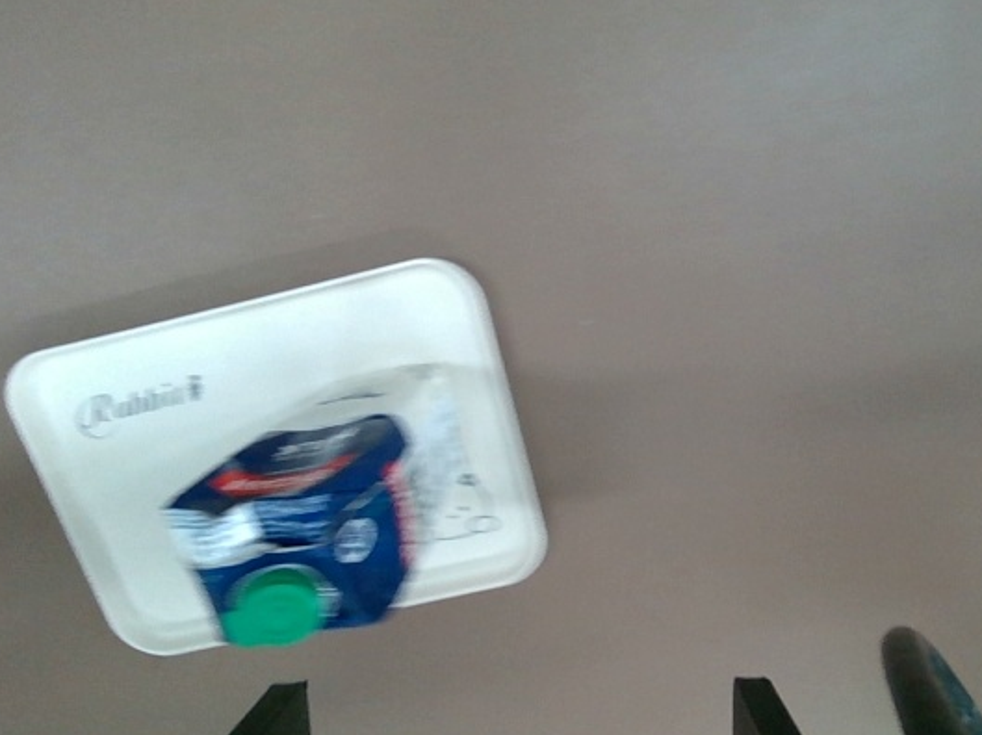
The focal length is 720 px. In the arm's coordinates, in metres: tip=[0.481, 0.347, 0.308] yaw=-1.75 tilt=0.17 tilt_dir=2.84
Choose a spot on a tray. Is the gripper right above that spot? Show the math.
Tray: pixel (138, 427)
Where the gripper would land: (556, 390)
Gap right in the picture ≈ -0.264 m
Gap up in the picture ≈ -0.020 m
Picture right, in the arm's axes = (cos(yaw), sin(yaw)) = (cos(-1.75), sin(-1.75)) = (-0.178, -0.984)
Picture up, in the arm's axes = (-sin(yaw), cos(yaw)) = (0.984, -0.178)
Move = gap right × picture right + gap up × picture up = -0.264 × (-0.178, -0.984) + (-0.020) × (0.984, -0.178) = (0.027, 0.263) m
Goal = tip + move = (0.481, 0.347) + (0.027, 0.263) = (0.508, 0.610) m
Distance to move = √(0.027² + 0.263²) = 0.264 m
Lined up (within 0.02 m)? 0.264 ≥ 0.02, so no
